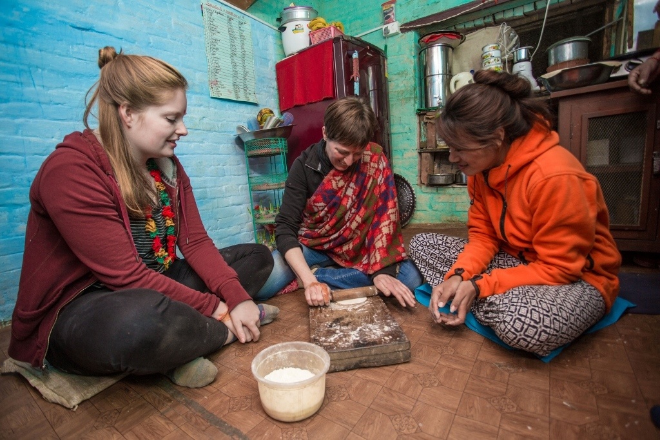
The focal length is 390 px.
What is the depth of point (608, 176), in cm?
188.3
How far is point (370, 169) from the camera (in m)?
1.63
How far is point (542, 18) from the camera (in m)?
2.65
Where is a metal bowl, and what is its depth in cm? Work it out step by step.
Location: (578, 76)
Edge pixels: (539, 84), (621, 65)
Span in pixels = sqrt((621 - 539)**2 + (84 - 65)**2) = 84 px
Actual span ~ 39.1 cm
Distance from the camera = focal length * actual span / span in pixels = 390 * 39.1 / 84 = 181.5 cm
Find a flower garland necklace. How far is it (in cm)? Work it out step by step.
Location: (168, 220)
Edge pixels: (153, 159), (167, 268)
Span in pixels = sqrt((167 - 153)**2 + (268 - 159)**2) = 110 px
Actual span ~ 36.6 cm
Distance from the camera = focal length * actual span / span in pixels = 390 * 36.6 / 110 = 129.8 cm
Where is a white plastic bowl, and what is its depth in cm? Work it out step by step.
Location: (294, 391)
Edge pixels: (285, 420), (298, 341)
Span in pixels = sqrt((298 - 285)**2 + (420 - 341)**2) = 80 px
Actual span ~ 20.0 cm
Distance from the camera = focal length * actual span / span in pixels = 390 * 20.0 / 80 = 97.5 cm
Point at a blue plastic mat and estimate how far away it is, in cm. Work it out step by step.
Location: (490, 332)
Edge pixels: (418, 301), (632, 306)
Span in pixels = sqrt((632 - 418)**2 + (306 - 301)**2) = 214 px
Actual span ~ 72.3 cm
Distance from the camera = focal length * actual span / span in pixels = 390 * 72.3 / 214 = 131.8 cm
